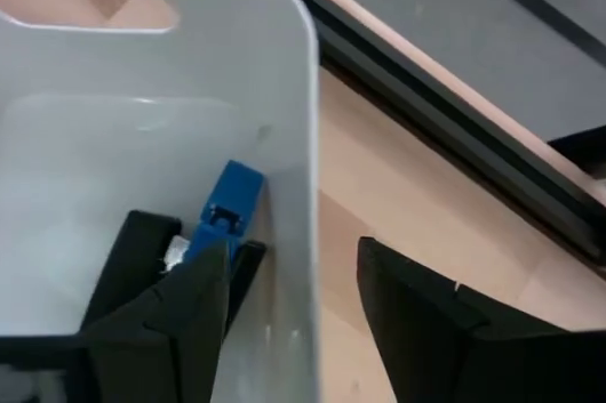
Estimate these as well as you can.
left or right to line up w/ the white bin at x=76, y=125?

left

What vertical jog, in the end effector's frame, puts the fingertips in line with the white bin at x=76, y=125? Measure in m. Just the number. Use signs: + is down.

-0.03

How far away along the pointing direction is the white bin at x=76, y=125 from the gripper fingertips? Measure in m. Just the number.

0.07

